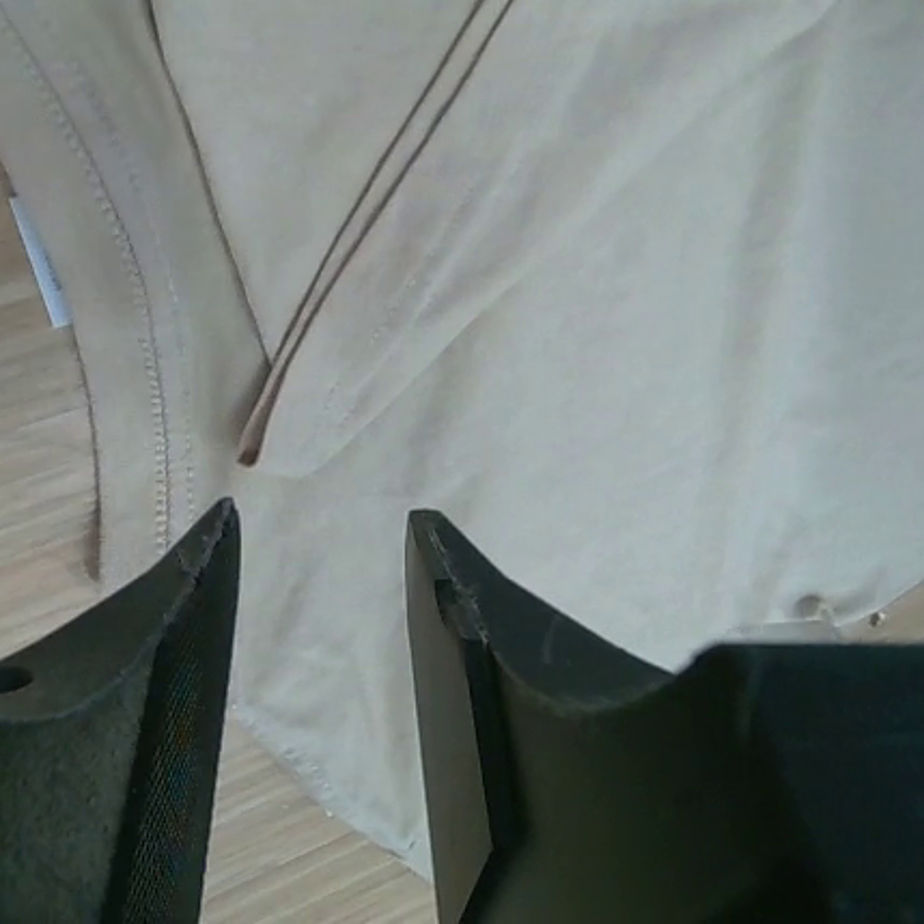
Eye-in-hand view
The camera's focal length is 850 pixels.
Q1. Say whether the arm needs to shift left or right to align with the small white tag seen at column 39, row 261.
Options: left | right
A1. left

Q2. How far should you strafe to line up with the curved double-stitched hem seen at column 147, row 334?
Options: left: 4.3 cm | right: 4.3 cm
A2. left: 4.3 cm

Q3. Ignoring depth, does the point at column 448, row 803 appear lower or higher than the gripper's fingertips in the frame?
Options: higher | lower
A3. lower

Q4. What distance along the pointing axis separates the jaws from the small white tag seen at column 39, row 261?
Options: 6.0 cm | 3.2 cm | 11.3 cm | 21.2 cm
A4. 6.0 cm

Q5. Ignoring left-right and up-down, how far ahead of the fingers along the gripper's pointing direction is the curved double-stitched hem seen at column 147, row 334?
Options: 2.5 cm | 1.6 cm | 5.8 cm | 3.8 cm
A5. 5.8 cm

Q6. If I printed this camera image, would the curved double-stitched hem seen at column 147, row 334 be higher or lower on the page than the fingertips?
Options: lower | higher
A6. higher

